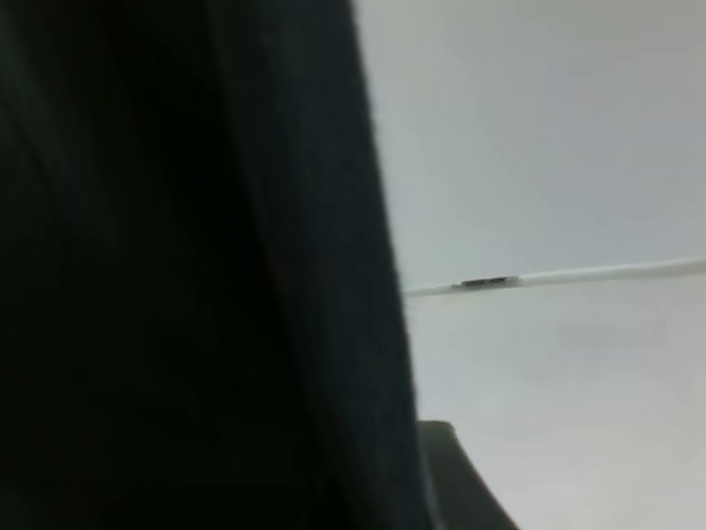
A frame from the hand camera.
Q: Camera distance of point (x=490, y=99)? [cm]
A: ~49.5 centimeters
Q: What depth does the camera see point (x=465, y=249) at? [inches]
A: ~21.4 inches
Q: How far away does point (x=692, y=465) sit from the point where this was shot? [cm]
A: ~47.3 centimeters
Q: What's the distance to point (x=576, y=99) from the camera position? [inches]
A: ~18.0 inches
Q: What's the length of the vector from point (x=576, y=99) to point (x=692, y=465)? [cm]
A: ~21.0 centimeters
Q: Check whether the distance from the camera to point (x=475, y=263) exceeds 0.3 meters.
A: Yep
